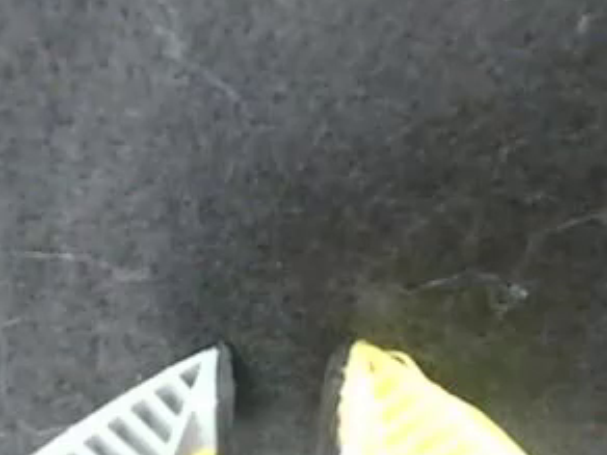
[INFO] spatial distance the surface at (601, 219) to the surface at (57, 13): 3.0 in.
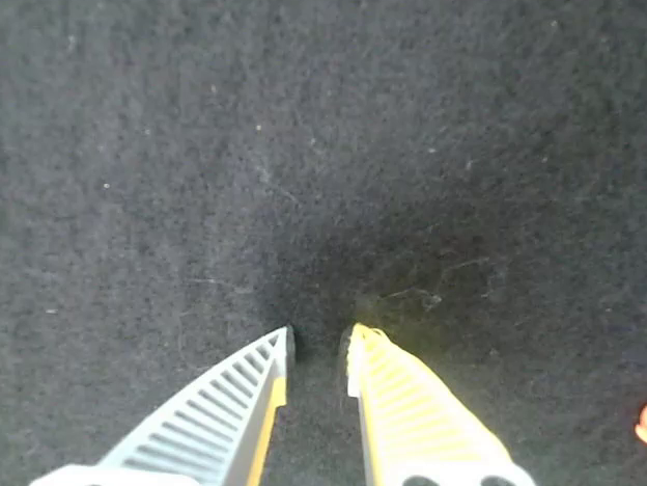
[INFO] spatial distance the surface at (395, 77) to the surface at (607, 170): 2.2 in.
